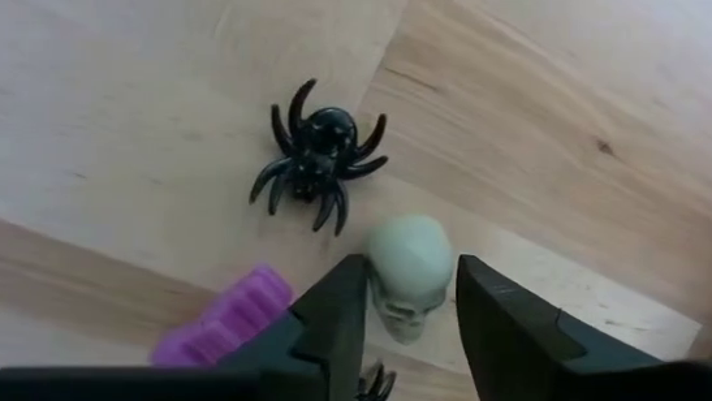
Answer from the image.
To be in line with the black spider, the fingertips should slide 0.024 meters to the left.
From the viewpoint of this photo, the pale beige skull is 0.101 meters away.
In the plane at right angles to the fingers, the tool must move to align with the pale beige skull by 0.003 meters to the left and 0.006 meters up.
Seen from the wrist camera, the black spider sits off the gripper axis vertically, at 0.033 meters up.
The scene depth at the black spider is 0.098 meters.
